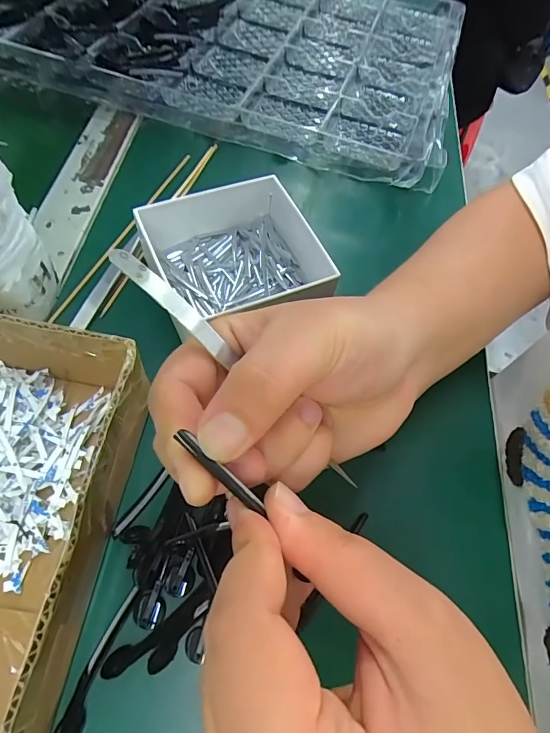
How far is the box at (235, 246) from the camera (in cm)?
28.6
